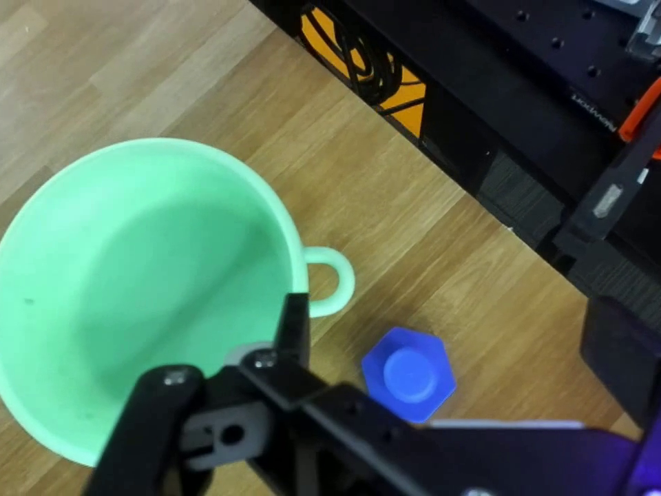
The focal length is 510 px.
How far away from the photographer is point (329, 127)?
1.007 feet

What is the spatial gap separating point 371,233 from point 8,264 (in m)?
0.188

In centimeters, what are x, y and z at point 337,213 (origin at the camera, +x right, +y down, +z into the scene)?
(0.4, -2.0, 29.3)

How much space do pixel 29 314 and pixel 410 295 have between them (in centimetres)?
20.2

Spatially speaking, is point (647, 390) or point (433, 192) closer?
point (647, 390)

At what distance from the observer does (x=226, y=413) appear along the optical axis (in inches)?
4.40

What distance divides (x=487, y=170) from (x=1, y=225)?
11.74 inches

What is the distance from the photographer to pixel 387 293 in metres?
0.278

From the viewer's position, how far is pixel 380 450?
0.266ft

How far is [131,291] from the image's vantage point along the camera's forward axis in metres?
0.301

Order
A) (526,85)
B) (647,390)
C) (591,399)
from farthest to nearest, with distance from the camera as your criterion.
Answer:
(526,85) → (591,399) → (647,390)

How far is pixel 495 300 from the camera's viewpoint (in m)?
0.270

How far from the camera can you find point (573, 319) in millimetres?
263

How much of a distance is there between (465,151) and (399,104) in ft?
0.171

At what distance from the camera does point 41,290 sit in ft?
0.925

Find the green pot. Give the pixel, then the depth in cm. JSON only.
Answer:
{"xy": [155, 275], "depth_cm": 30.0}

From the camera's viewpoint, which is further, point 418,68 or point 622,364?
point 418,68

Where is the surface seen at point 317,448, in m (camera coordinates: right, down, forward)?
(-0.002, 0.037, 0.094)
